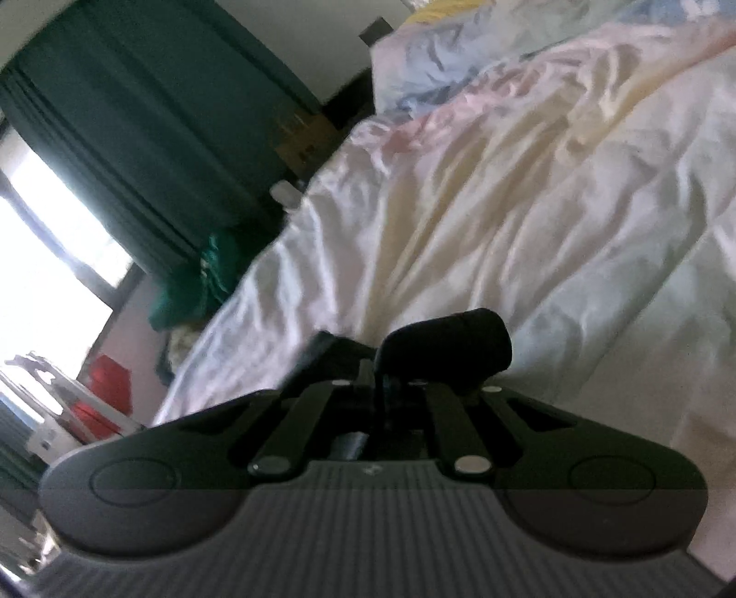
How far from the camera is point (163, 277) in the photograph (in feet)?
4.918

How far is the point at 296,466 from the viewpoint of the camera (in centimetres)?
5.6

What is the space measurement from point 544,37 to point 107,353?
209.3 centimetres

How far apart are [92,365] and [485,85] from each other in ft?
5.368

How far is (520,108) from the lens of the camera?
35.4cm

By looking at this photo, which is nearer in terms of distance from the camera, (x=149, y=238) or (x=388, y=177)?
(x=388, y=177)

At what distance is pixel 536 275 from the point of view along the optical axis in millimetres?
211

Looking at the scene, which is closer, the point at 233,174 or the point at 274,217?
the point at 274,217

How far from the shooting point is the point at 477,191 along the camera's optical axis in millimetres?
311

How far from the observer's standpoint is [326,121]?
5.023 ft

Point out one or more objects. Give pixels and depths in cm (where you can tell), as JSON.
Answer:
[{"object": "black knitted garment", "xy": [446, 341]}, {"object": "pale crumpled bedsheet", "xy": [529, 207], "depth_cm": 25.0}]

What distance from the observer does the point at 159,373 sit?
4.408 feet

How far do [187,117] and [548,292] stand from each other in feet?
6.342

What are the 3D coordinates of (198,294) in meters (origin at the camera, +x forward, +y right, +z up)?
(1.412, -0.806, -0.024)

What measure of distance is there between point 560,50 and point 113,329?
6.749 feet

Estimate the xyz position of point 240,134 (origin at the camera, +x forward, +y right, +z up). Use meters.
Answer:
(1.633, -0.734, 0.834)

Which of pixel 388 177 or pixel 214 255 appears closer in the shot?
pixel 388 177

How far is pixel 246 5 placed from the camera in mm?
1304
